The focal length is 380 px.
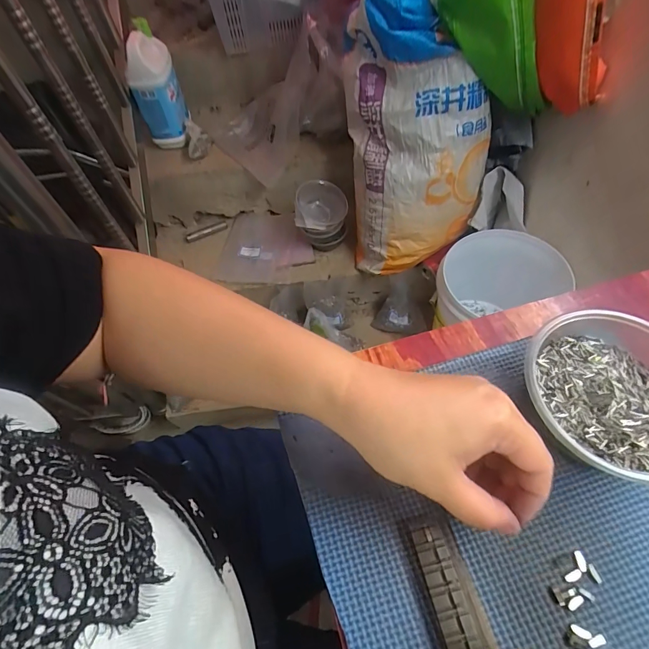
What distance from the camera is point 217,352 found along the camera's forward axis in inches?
10.42

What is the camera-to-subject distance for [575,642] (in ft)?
0.711

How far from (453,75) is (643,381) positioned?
0.669 metres

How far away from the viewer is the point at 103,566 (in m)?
0.159

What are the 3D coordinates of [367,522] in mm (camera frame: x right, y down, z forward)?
(28, 130, 252)

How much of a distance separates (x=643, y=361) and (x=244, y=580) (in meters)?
0.348

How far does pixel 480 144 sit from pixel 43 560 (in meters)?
0.897

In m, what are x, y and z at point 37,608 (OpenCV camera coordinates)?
(-0.102, 0.101, 0.137)

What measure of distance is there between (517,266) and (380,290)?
36.0 centimetres

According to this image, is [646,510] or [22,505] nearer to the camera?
[22,505]

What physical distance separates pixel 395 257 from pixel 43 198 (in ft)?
2.226

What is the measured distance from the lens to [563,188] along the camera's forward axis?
0.838m

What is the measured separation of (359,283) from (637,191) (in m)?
0.595

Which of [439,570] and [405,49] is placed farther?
[405,49]

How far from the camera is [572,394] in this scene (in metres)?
0.264

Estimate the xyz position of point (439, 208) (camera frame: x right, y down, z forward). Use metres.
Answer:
(0.253, -0.257, 0.849)

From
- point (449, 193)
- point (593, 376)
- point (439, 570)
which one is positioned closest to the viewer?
point (439, 570)

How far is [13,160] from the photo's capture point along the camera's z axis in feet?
1.643

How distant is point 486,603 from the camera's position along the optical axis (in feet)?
0.751

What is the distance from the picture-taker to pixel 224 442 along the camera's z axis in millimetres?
451

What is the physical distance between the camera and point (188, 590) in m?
0.229

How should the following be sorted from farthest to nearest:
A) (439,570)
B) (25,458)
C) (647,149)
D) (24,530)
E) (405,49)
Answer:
(405,49) → (647,149) → (439,570) → (25,458) → (24,530)

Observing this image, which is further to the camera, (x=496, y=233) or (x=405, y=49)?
(x=496, y=233)
